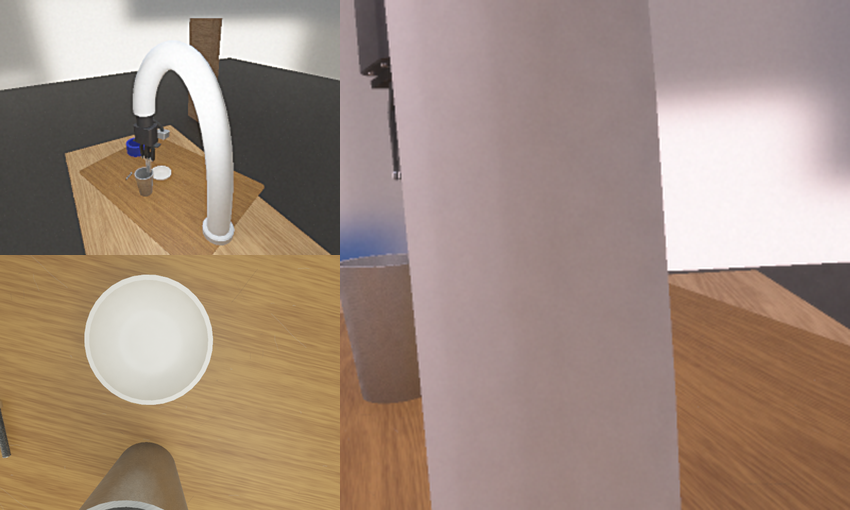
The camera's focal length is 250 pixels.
Distance, the cup at (140,482) to point (309,496)?
Answer: 6.0 inches
Is the cup at (140,482) nearer the camera than point (255,377) is?
Answer: yes
Where along the depth axis is point (49,345), counting from the camera?
Answer: 7.1 inches
What's the distance to the bowl at (148,339) from the camera position?
Answer: 6.9 inches
What's the range from the camera to point (70,300)?
Answer: 7.0 inches
depth from camera for the bolt at (4,436)
Answer: 7.3 inches
What's the depth to point (47,467)?
Answer: 7.7 inches
